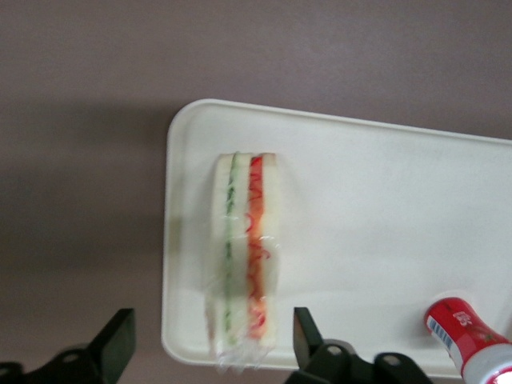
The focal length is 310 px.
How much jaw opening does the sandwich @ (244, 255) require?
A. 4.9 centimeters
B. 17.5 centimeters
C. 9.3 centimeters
A.
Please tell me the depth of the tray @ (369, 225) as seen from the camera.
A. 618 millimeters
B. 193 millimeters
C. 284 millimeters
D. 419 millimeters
C.
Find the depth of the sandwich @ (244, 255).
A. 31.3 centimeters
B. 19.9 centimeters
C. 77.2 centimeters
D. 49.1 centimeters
B.
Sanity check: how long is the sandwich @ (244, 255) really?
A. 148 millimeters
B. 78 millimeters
A.
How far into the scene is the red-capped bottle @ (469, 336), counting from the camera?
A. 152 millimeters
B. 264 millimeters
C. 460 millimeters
B.
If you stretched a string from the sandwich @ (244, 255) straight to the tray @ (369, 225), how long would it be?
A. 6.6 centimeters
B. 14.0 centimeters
B.
